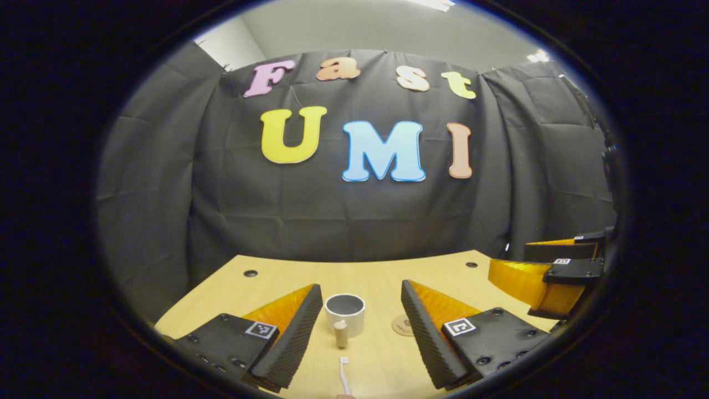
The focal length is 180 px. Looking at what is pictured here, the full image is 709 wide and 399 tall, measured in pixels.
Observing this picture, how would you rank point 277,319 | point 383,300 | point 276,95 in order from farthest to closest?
point 276,95 → point 383,300 → point 277,319

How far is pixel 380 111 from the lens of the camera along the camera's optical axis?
0.655m

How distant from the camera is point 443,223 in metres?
0.741

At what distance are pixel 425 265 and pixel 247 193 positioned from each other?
2.692 feet

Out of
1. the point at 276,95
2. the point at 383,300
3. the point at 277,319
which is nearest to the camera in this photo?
the point at 277,319

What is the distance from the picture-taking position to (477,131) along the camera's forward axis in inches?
24.54

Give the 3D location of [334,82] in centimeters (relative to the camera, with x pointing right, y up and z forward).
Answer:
(-9.1, 62.6, 62.4)

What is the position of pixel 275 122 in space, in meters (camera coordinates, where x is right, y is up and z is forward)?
(-0.347, 0.406, 0.641)

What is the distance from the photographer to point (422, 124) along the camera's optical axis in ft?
2.196

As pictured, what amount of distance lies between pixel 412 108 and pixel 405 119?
86 millimetres

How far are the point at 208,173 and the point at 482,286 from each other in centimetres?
127.3

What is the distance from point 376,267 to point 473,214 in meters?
0.508

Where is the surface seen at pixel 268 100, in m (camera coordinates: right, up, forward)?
(-0.407, 0.556, 0.623)

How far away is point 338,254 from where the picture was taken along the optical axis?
2.403 ft

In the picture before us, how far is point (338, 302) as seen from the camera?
34.5 centimetres

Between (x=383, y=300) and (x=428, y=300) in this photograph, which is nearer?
(x=428, y=300)

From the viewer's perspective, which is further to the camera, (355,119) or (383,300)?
(355,119)

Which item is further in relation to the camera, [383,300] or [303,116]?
[303,116]

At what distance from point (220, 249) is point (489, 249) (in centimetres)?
135.0

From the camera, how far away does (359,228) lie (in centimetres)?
72.6

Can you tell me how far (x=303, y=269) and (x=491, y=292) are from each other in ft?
2.209

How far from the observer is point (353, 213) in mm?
717

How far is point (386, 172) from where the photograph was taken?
27.59 inches
